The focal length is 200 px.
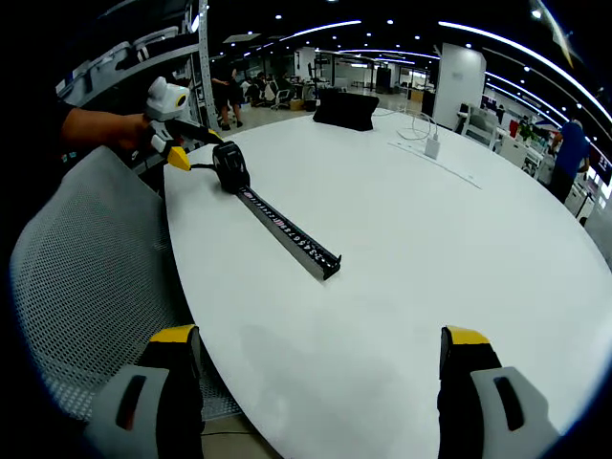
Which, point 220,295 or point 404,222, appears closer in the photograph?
point 220,295

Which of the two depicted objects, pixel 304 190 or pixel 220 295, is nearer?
pixel 220 295

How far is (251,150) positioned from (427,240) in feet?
1.572

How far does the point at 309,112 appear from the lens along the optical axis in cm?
397.7

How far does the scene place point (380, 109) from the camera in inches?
39.57

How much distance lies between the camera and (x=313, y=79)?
412.3 centimetres

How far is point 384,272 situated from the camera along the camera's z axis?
0.735 feet

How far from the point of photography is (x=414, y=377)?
13.7 cm

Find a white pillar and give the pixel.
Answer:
(460,71)

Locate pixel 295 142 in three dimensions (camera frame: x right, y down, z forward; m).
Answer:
(-0.052, -0.264, 0.535)

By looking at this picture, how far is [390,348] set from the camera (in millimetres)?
161

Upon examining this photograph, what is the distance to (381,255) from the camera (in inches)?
9.50

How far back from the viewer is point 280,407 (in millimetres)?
124

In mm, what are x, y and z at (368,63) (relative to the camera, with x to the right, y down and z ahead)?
(1640, -5173, 4346)

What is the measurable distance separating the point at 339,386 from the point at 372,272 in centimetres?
13.1

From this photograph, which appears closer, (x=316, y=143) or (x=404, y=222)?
(x=404, y=222)

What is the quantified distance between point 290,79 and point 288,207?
5.483m

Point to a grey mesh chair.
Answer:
(85, 276)

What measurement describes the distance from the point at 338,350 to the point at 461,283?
0.575ft
